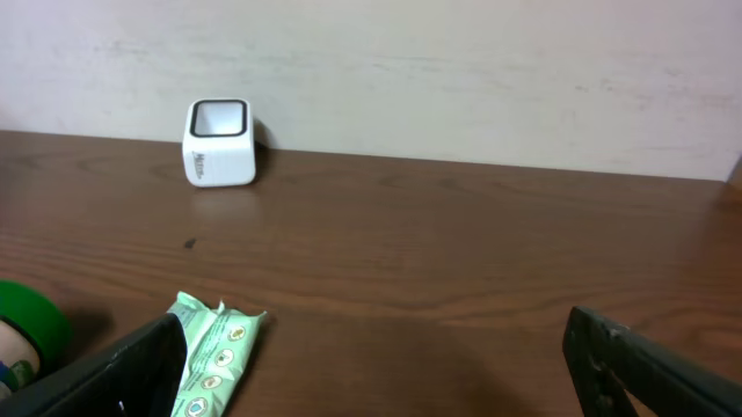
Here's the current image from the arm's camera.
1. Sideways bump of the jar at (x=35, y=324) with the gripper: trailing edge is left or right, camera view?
Right.
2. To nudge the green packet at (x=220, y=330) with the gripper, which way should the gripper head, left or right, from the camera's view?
Left.
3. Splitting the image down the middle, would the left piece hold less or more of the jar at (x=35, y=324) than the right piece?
More.
